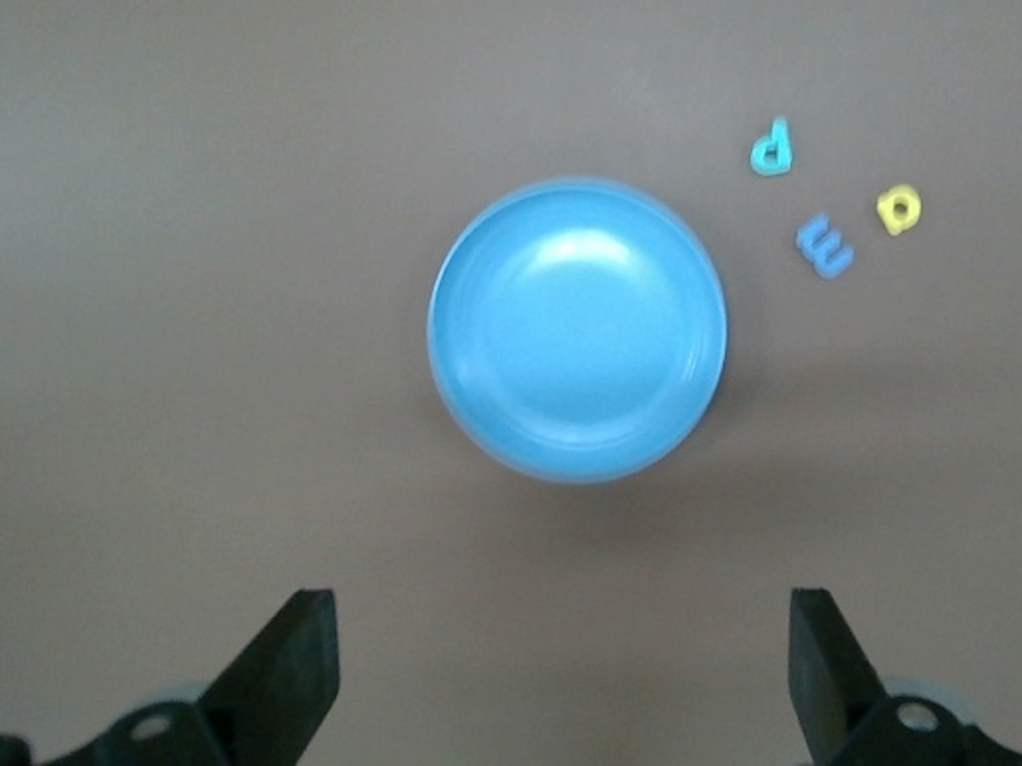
the blue plate physical width: 19.7 centimeters
the blue plate distance from lens: 52.2 centimeters
